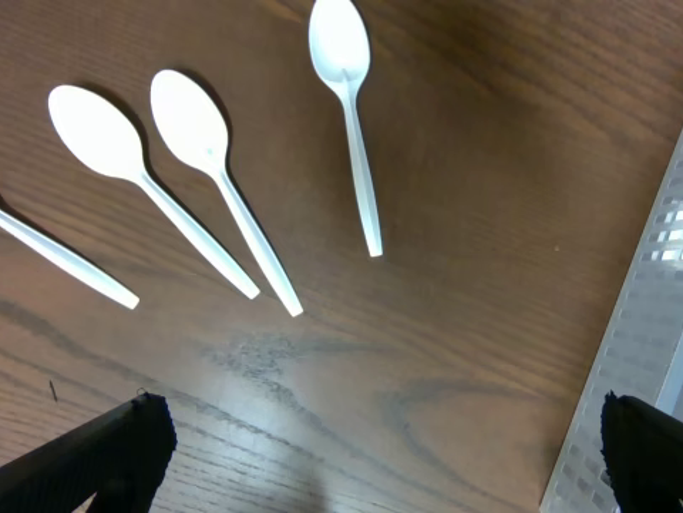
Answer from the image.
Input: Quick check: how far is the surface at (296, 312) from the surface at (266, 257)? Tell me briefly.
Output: They're about 40 mm apart.
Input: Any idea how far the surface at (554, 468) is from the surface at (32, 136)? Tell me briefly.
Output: approx 400 mm
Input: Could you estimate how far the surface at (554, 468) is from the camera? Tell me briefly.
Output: The depth is 301 mm.
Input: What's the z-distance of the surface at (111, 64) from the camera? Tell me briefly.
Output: About 302 mm from the camera.
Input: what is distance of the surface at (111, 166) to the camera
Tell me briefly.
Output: The depth is 295 mm.
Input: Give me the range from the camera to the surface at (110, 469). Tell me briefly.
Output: I'd estimate 80 mm.
